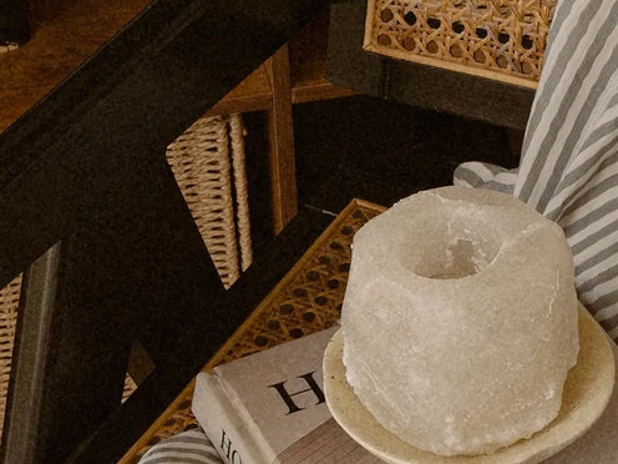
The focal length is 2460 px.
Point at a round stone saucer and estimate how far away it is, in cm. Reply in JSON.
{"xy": [491, 463], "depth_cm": 112.0}
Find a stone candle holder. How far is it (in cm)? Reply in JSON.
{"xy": [465, 341], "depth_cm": 106.5}
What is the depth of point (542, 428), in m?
1.128
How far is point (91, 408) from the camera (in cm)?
126.0
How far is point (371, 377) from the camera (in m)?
1.113
